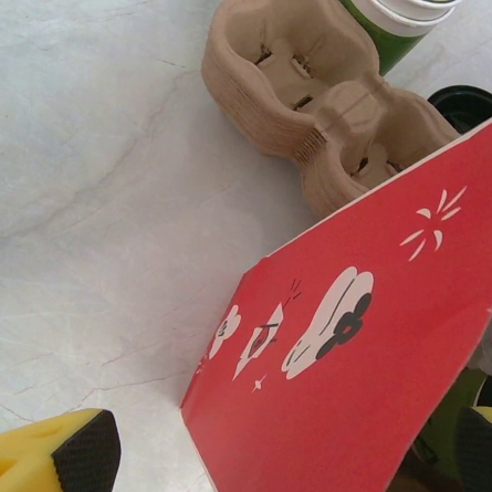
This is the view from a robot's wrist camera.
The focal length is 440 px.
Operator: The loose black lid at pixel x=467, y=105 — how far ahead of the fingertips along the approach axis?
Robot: approximately 32.6 centimeters
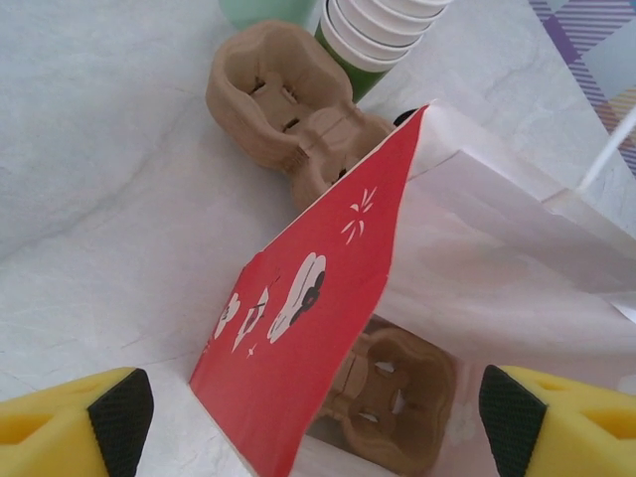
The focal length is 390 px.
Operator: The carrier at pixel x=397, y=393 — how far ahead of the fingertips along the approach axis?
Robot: approximately 19.8 centimeters
